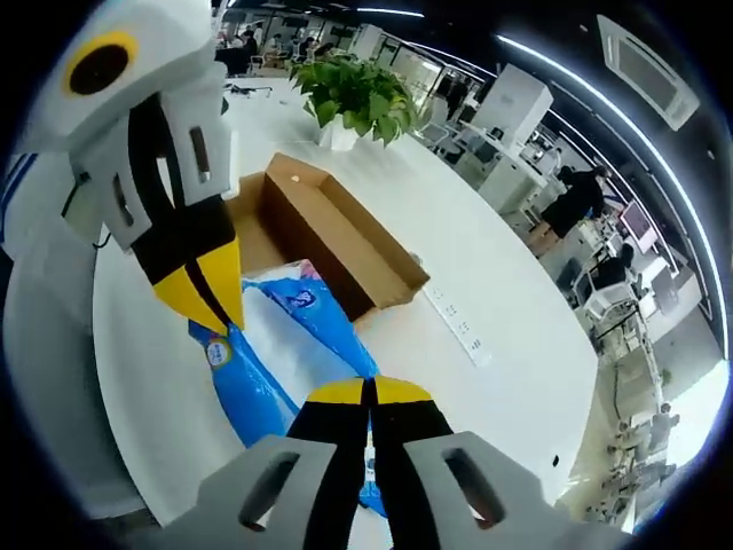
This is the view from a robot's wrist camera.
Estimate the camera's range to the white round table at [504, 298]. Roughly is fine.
The white round table at [504, 298] sits about 525 millimeters away.
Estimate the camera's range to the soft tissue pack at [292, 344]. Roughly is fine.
The soft tissue pack at [292, 344] sits about 124 millimeters away.
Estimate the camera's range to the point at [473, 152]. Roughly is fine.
The point at [473, 152] sits about 3943 millimeters away.
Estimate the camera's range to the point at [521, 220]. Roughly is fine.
The point at [521, 220] sits about 2538 millimeters away.
